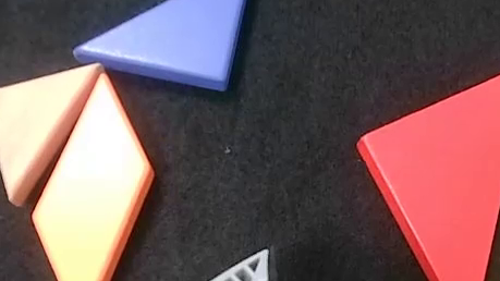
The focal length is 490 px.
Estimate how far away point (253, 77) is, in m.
0.17
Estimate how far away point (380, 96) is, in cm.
17.3
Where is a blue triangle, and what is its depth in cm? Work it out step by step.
Location: (178, 33)
Edges: (160, 3), (203, 87)
Apparent span = √((203 − 160)² + (87 − 3)²) = 94 px
True span ≈ 3.3 cm
Distance from the camera = focal length × true span / apparent span = 490 × 3.3 / 94 = 17.2 cm
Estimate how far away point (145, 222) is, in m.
0.15
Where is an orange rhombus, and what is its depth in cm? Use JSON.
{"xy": [90, 196], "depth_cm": 14.4}
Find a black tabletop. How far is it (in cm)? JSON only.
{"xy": [325, 64], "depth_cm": 17.4}
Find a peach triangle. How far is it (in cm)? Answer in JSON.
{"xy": [26, 124], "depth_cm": 14.7}
